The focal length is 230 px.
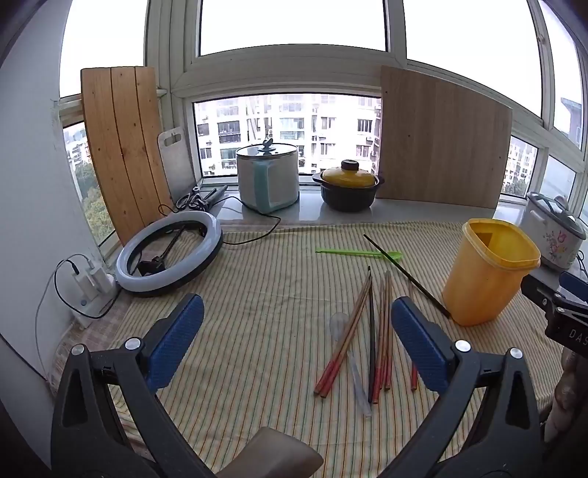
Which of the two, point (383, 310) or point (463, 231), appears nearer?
point (463, 231)

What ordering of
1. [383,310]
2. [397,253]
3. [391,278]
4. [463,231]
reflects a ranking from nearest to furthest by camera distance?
[463,231] < [383,310] < [391,278] < [397,253]

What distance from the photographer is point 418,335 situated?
0.071 m

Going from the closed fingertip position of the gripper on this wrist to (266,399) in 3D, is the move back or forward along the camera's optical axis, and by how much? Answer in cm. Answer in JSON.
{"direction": "forward", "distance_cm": 7.7}

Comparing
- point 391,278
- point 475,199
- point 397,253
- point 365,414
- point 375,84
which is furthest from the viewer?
point 475,199

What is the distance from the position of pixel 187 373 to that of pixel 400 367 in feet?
0.905

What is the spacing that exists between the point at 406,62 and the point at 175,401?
0.905 m

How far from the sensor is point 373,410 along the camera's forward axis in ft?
0.614

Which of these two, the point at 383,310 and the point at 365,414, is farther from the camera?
the point at 383,310

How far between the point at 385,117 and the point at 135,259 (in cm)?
74.0

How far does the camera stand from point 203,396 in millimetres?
202

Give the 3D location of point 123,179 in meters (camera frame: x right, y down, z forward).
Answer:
(-0.394, -0.120, 0.403)

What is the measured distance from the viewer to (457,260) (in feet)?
0.914

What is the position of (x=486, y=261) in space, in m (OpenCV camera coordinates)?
(0.242, 0.037, 0.207)

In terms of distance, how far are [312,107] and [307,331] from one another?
2.083ft

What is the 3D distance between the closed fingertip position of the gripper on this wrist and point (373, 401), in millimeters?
193

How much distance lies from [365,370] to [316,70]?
689 mm

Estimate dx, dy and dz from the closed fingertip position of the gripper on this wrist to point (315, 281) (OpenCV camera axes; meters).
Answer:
(0.036, 0.048, 0.245)

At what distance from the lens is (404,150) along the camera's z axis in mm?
586

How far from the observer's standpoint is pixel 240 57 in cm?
50.3

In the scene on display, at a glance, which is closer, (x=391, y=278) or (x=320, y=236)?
(x=391, y=278)

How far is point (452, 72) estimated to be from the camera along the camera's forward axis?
49.0cm

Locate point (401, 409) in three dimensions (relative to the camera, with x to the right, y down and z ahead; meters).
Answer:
(0.125, 0.207, 0.181)

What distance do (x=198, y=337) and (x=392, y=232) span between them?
0.449 m

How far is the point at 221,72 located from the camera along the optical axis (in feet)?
1.730

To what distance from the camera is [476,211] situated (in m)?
0.609

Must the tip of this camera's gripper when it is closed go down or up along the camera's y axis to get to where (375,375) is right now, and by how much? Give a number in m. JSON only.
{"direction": "down", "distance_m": 0.141}
